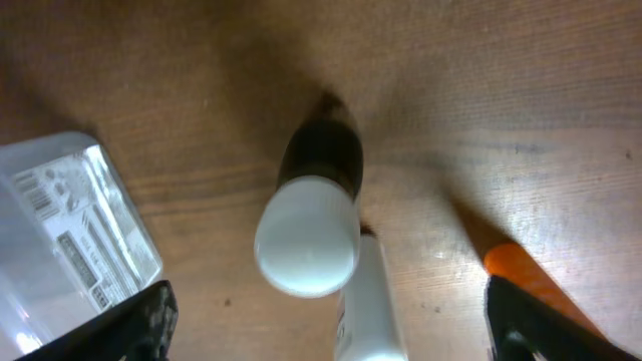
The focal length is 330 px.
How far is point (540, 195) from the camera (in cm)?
19.5
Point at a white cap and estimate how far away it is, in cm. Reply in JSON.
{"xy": [306, 240], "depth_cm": 8.8}
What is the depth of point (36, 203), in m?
0.149
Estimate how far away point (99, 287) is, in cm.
17.0
